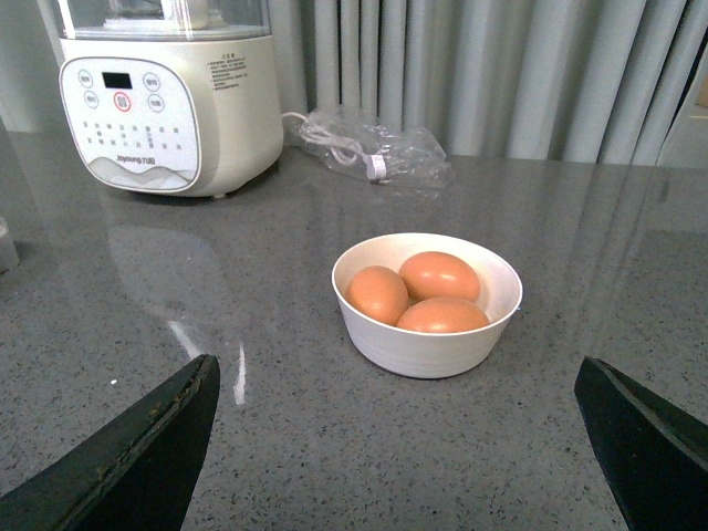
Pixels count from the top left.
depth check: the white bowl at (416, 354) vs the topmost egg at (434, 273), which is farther The topmost egg.
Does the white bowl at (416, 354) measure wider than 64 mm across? Yes.
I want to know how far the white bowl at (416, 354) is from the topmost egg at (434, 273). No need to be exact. 7 cm.
